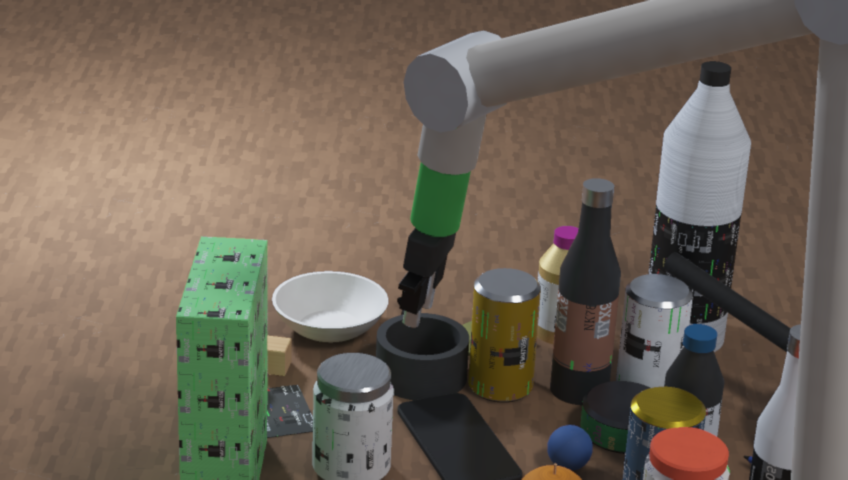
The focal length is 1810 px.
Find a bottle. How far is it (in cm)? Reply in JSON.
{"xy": [703, 189], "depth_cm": 181.8}
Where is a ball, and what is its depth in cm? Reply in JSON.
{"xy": [570, 447], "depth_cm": 168.5}
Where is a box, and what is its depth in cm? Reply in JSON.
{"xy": [223, 361], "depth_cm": 152.5}
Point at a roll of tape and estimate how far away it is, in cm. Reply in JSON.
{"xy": [429, 368], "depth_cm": 179.1}
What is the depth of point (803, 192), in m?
2.279
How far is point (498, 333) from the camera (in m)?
1.771
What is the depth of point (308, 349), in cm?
188.8
